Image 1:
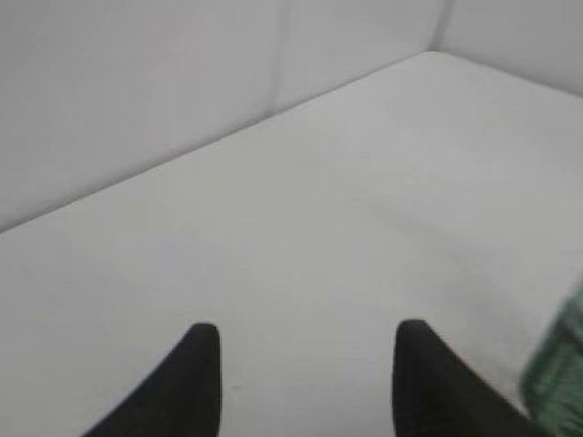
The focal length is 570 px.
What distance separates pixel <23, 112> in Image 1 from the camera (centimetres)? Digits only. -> 34.7
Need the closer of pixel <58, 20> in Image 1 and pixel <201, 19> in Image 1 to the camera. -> pixel <58, 20> in Image 1
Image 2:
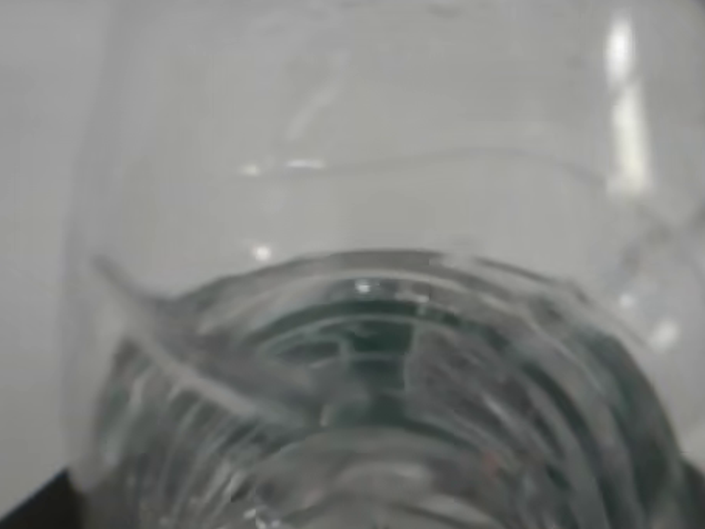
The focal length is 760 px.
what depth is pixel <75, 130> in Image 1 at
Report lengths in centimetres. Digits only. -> 38.4
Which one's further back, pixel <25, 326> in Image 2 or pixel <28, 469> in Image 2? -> pixel <25, 326> in Image 2
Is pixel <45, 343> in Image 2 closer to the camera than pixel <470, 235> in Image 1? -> yes
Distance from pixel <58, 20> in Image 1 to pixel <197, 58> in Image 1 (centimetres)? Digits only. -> 12.7
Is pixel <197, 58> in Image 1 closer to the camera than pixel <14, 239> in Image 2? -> no
